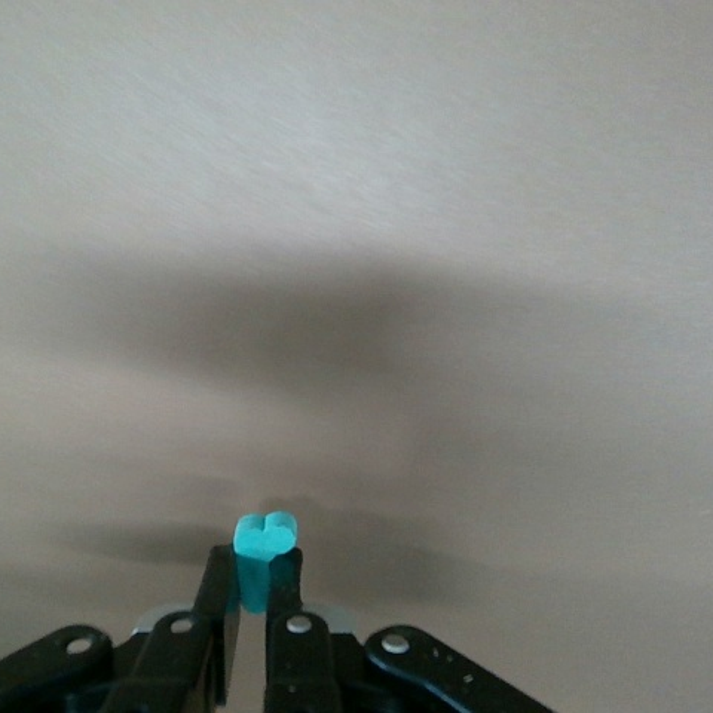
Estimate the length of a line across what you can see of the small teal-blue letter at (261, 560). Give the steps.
Real size: about 2.6 cm
Edge pixels: (256, 612), (267, 513)
Size in pixels = sqrt((267 - 256)^2 + (612 - 513)^2) = 100 px
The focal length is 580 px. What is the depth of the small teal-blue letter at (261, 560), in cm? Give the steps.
Depth = focal length * real size / size in pixels = 580 * 2.6 / 100 = 15.1 cm
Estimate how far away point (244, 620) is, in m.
0.184
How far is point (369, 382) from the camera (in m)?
0.166
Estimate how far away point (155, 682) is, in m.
0.092
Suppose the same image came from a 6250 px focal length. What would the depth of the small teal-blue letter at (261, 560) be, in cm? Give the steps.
Depth = focal length * real size / size in pixels = 6250 * 2.6 / 100 = 162.5 cm
